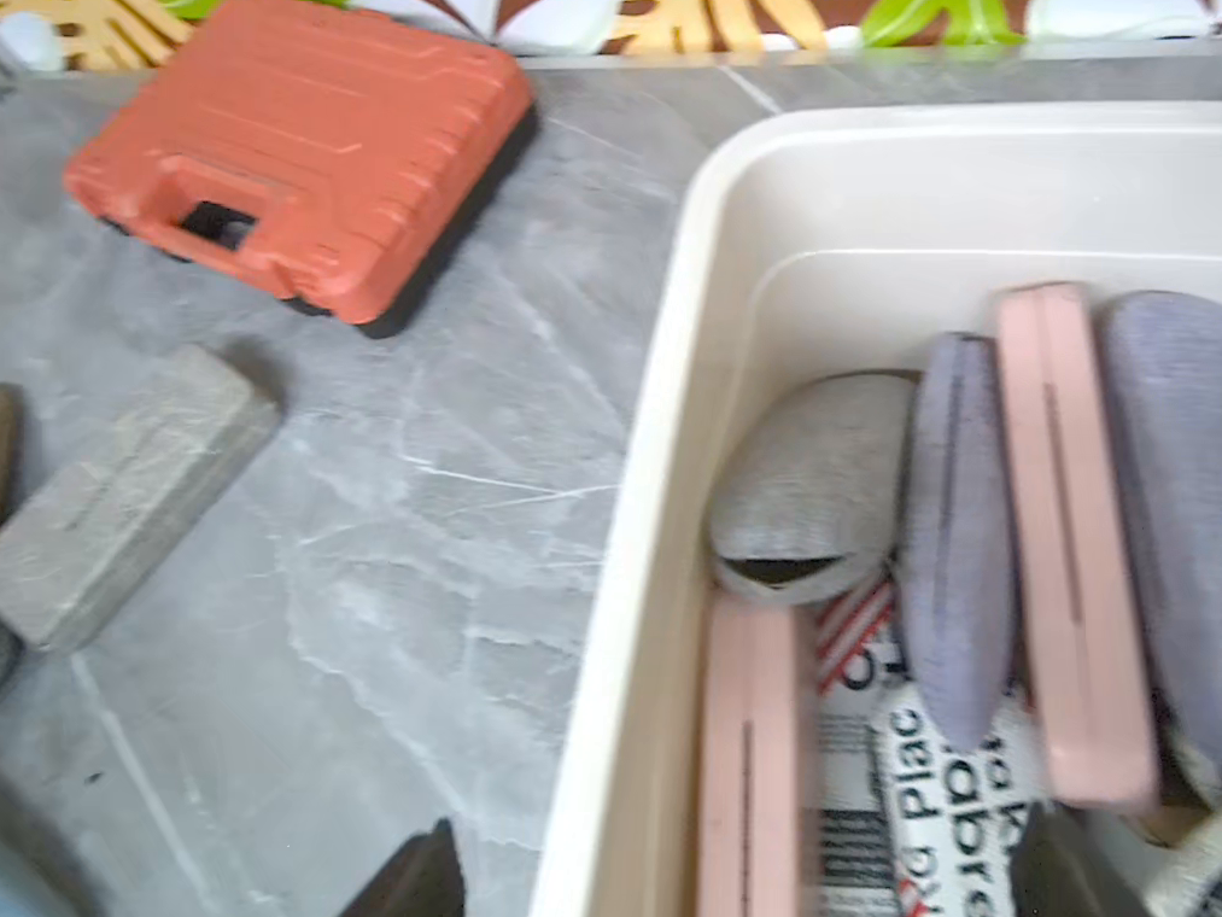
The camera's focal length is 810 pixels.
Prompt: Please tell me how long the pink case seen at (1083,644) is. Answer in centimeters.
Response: 16 centimeters

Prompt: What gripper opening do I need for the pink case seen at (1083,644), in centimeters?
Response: 3 centimeters

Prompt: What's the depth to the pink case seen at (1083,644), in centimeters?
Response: 24 centimeters

